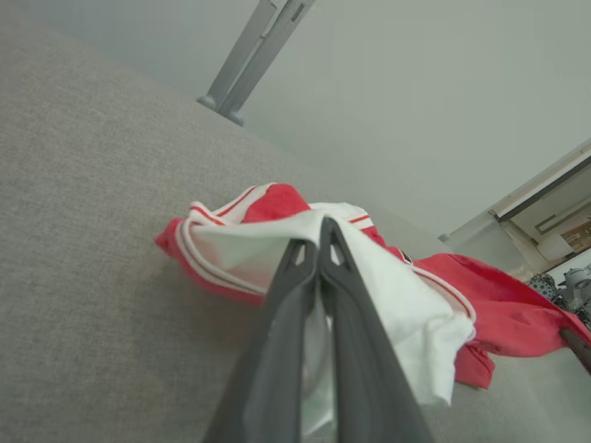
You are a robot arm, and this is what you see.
How far from the camera would you say the spot at pixel (542, 219) is?
Answer:
3.884m.
Quick check: how far is the spot at pixel (463, 134) from the garment @ (403, 289)?
Answer:
0.846m.
Let me know the depth of the spot at pixel (297, 126).
Answer:
0.726m.
